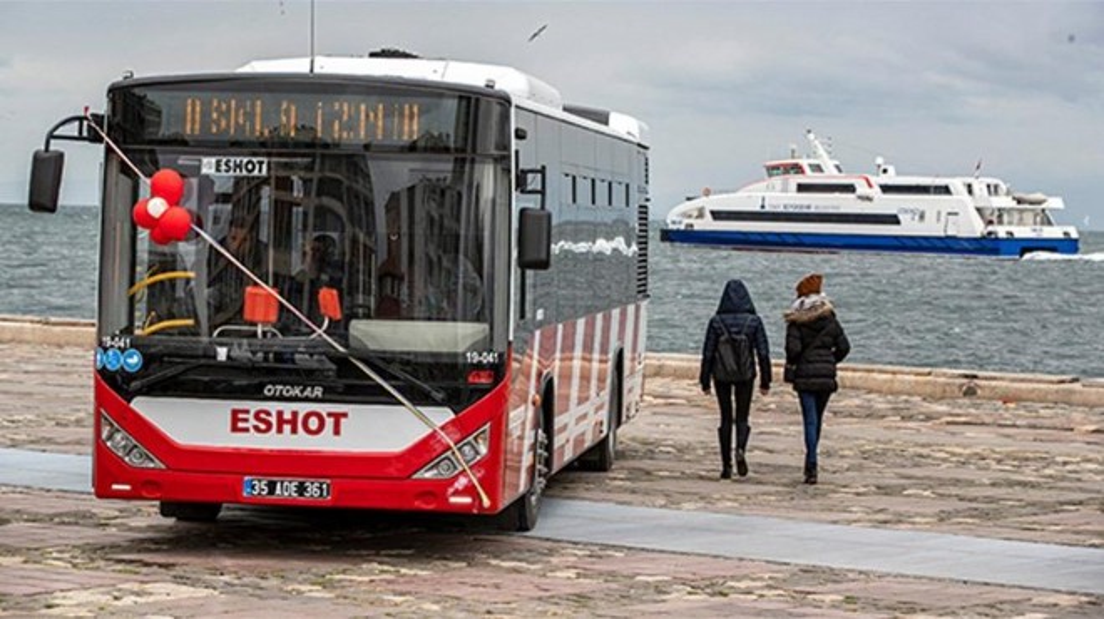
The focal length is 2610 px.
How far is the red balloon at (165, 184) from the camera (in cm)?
1425.8
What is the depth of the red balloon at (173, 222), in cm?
1419.5
